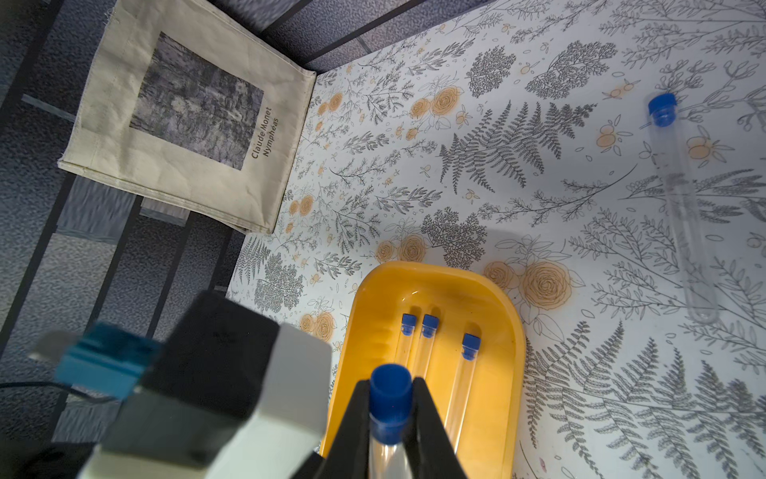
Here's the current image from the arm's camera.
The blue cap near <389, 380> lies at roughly 85mm from the camera.
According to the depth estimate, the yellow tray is 299mm from the camera.
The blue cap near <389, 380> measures 13mm across.
